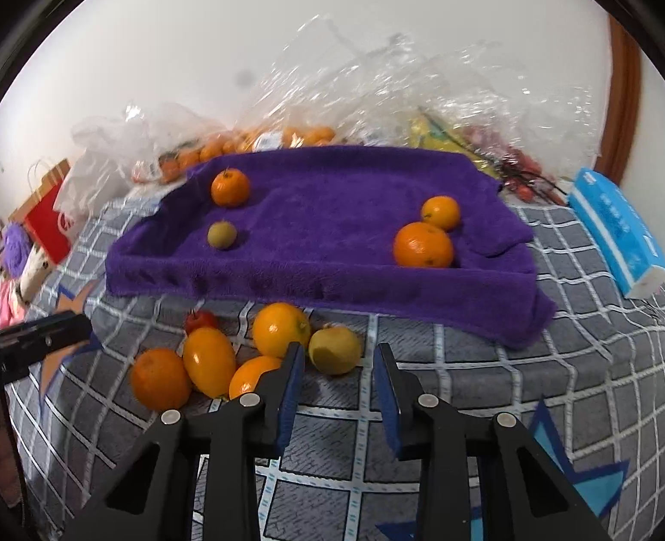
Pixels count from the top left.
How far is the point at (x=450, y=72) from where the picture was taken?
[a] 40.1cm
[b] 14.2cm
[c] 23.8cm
c
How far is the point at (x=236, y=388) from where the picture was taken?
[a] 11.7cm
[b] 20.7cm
a
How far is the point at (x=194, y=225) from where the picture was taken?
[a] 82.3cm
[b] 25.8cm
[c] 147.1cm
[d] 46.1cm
b
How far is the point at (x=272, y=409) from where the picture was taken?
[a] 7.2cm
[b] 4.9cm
a
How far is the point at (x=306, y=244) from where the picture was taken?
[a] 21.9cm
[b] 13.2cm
a
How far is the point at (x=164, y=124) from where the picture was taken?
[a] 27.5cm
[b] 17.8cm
a
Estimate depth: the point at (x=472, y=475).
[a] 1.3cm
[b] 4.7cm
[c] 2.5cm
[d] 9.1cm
d
